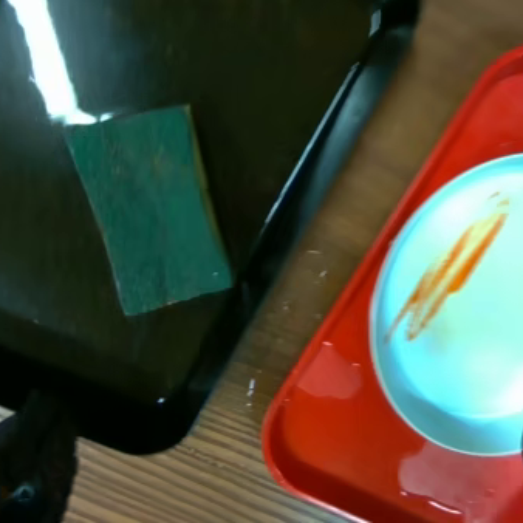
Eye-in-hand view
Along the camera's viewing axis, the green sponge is 226 mm out.
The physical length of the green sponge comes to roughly 89 mm.
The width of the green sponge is 52 mm.
